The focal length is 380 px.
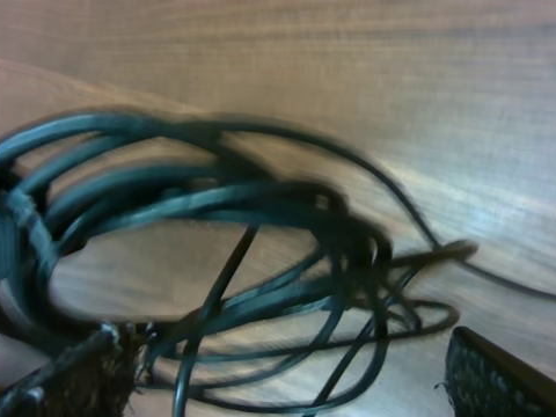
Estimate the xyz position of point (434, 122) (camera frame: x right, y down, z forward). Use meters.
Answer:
(0.107, -0.058, 0.249)

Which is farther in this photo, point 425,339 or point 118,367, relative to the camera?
point 425,339

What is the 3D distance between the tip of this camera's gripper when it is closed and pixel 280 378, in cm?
20.5

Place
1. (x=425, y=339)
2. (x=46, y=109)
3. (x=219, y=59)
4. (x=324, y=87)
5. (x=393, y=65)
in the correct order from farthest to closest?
(x=46, y=109)
(x=219, y=59)
(x=324, y=87)
(x=393, y=65)
(x=425, y=339)

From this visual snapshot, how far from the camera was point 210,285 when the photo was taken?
31.6cm

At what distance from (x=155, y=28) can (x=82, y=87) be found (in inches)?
4.33

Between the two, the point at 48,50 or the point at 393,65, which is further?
the point at 48,50

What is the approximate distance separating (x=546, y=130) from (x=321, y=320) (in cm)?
19.1

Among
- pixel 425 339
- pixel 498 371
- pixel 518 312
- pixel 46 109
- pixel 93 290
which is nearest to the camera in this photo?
pixel 498 371

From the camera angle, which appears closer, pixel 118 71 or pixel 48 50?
pixel 118 71

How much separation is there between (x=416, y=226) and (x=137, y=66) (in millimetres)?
312

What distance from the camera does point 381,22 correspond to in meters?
0.273

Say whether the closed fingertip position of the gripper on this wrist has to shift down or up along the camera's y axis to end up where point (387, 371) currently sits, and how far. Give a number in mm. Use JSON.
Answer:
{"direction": "down", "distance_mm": 74}

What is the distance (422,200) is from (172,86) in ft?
0.827

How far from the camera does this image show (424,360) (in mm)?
236

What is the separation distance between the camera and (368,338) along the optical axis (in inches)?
9.97

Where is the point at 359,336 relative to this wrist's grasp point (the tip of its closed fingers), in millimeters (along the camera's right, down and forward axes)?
(52, 54, 162)

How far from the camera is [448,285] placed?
0.234m

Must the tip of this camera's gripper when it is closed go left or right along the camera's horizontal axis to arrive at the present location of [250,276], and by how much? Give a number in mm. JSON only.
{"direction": "left", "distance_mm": 26}

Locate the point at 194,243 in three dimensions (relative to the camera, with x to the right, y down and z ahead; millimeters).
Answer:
(-71, 30, 327)

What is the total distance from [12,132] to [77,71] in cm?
12.2

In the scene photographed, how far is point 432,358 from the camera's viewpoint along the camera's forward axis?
0.767ft

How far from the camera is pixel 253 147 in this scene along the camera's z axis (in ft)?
1.021

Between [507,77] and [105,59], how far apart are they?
0.380 metres

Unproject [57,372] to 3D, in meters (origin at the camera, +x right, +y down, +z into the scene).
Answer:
(-0.039, 0.029, 0.069)

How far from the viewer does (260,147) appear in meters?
0.308

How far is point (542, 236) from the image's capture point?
0.702 ft
